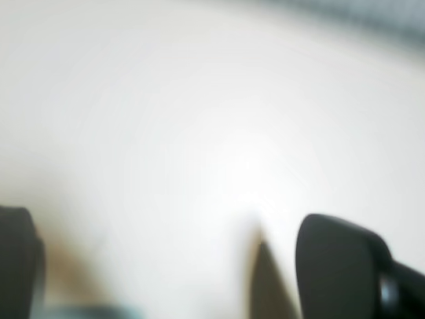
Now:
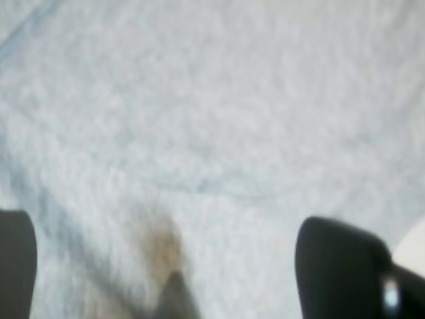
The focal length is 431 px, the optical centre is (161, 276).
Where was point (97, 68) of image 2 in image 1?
out of view
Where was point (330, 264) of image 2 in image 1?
on the gripper
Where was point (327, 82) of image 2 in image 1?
out of view
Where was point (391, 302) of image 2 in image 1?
on the gripper
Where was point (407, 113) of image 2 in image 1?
out of view
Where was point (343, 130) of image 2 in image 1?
out of view
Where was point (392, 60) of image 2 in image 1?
out of view
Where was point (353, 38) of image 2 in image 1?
out of view
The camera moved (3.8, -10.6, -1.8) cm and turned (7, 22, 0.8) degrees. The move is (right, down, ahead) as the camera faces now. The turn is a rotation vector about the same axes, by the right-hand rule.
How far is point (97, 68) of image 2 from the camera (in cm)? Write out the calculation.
In image 1: out of view, so can't triangulate
Depth by eye ≈ 18.0 cm
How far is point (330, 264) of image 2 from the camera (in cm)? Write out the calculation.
In image 1: it moves with the camera, so can't triangulate
Depth by eye ≈ 8.7 cm
